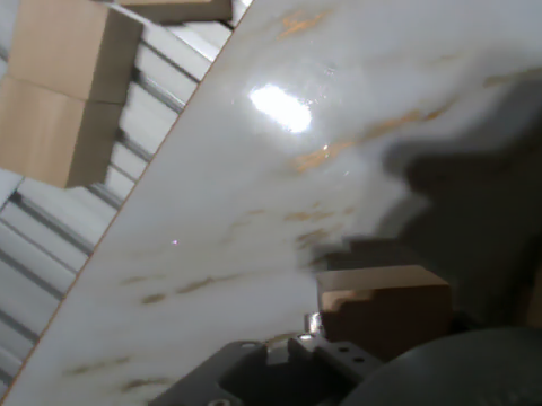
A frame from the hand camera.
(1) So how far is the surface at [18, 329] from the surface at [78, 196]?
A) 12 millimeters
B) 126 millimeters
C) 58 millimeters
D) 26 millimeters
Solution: B
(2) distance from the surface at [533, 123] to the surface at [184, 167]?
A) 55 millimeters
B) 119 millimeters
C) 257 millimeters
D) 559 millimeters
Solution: C
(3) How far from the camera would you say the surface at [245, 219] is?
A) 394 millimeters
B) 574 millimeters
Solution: A
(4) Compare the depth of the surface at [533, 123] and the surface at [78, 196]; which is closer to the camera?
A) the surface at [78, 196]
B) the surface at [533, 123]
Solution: B
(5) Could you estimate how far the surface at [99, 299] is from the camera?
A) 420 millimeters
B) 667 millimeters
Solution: A
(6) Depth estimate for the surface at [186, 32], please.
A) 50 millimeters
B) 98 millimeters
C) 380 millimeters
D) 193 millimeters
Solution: C
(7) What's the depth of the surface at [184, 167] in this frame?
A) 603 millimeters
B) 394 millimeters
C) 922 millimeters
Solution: B
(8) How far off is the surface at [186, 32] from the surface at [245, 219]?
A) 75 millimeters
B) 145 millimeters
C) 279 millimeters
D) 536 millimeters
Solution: B
